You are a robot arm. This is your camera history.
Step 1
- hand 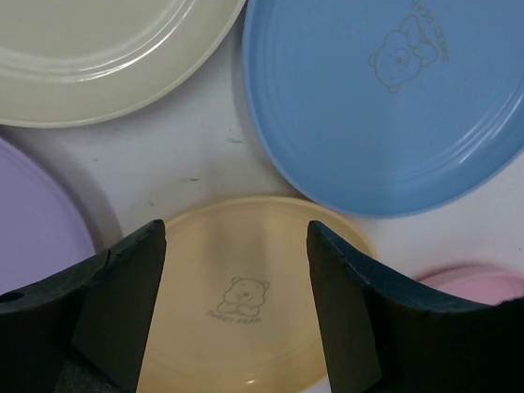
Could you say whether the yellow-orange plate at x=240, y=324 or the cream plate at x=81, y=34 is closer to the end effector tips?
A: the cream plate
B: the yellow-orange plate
A
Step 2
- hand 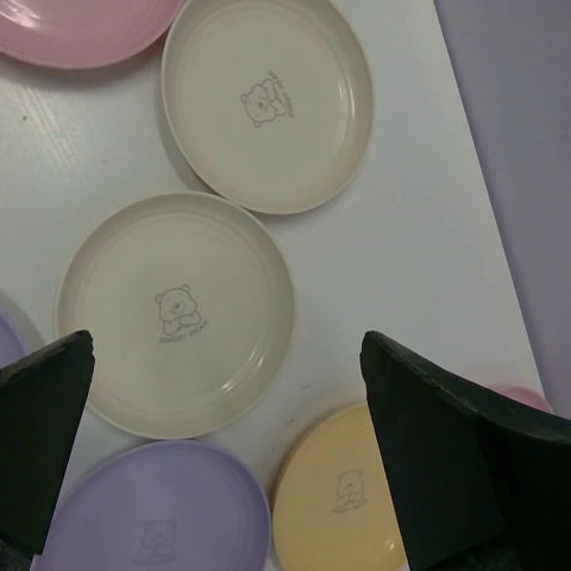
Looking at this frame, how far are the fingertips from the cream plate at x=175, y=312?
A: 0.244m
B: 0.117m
A
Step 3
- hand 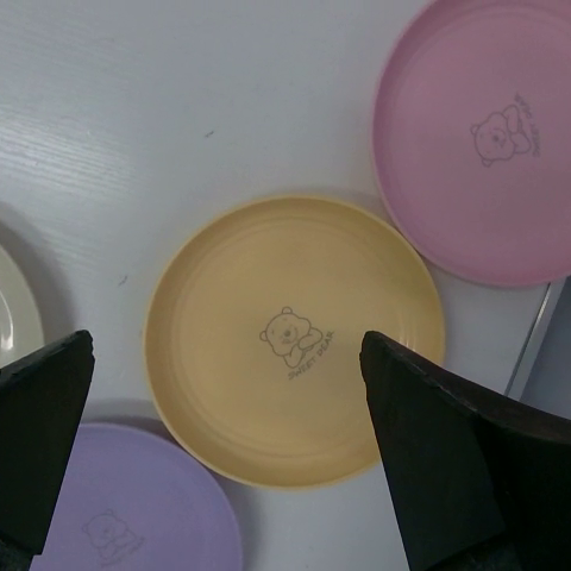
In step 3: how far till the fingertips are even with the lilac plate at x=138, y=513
0.006m.
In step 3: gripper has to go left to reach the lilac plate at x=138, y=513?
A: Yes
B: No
A
